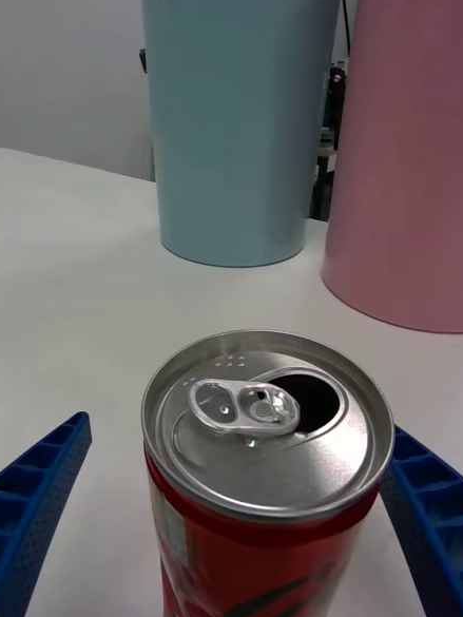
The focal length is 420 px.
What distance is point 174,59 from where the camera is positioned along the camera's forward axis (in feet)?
0.97

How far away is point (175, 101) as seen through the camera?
0.31m

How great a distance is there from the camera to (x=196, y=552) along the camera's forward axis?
0.260 ft

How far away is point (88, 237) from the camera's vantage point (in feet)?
1.38

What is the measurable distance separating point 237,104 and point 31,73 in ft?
4.25

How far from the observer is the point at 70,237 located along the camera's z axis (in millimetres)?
420

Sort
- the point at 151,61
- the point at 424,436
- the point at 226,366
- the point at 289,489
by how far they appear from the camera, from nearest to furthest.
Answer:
the point at 289,489
the point at 226,366
the point at 424,436
the point at 151,61

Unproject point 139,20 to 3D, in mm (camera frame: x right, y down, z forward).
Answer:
(-347, -1091, 1527)

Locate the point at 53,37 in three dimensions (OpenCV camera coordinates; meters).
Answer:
(-0.570, -0.868, 1.282)

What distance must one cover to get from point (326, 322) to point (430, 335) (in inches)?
2.83

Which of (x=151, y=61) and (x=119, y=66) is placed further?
(x=119, y=66)

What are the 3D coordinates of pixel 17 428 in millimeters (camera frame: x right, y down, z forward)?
(-110, 62, 209)

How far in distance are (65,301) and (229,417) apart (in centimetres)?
26.5

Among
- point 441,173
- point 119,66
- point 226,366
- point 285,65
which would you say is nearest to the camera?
point 226,366

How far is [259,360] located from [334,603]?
4.20 inches

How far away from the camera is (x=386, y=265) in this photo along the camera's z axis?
0.29m

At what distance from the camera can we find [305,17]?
280 mm

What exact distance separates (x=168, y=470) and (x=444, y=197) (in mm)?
240

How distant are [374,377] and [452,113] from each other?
0.15 meters

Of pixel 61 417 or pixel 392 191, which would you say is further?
pixel 392 191

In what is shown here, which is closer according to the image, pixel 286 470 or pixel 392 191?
pixel 286 470

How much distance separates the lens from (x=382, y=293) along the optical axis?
29.7cm

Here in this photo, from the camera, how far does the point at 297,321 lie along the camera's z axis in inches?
11.94
